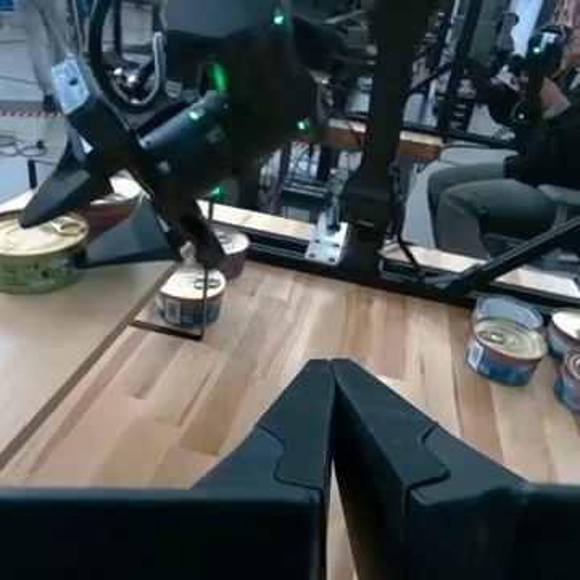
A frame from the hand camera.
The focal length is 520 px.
What's the blue-labelled can at <506, 345>'s width? A rough figure will do.
0.08 metres
closer to camera: the blue-labelled can at <506, 345> or the gold-lidded can at <23, 256>?
the gold-lidded can
